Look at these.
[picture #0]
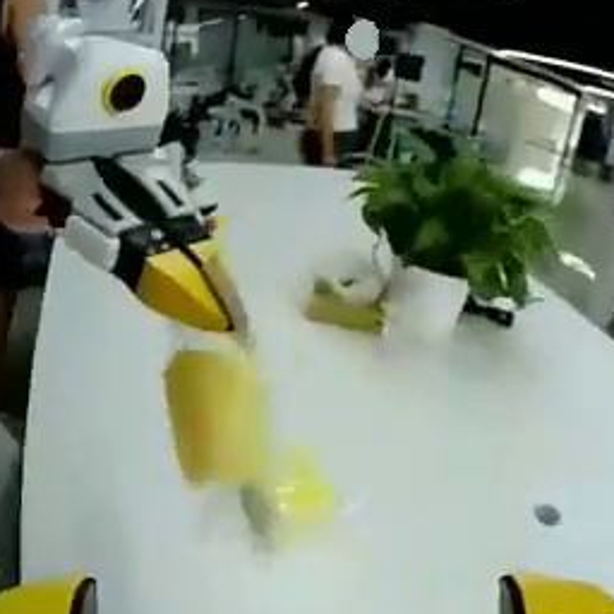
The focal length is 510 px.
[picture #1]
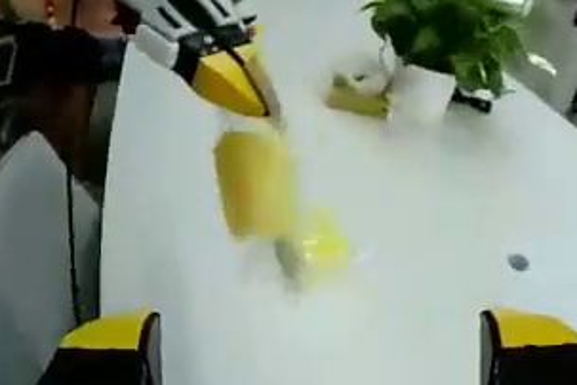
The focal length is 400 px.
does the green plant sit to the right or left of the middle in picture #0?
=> Right
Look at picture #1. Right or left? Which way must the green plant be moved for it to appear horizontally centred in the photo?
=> Left
